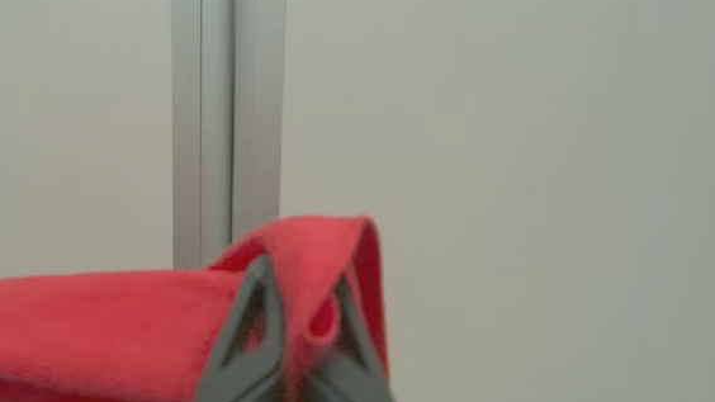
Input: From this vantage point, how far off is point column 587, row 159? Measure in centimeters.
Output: Roughly 36.2 cm
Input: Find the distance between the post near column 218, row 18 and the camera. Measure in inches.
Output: Roughly 15.0 in
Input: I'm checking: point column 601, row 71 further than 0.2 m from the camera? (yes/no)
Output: Yes
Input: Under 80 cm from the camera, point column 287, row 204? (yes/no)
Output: Yes
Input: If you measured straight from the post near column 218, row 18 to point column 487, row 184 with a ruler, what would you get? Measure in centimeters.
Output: Roughly 19.0 cm
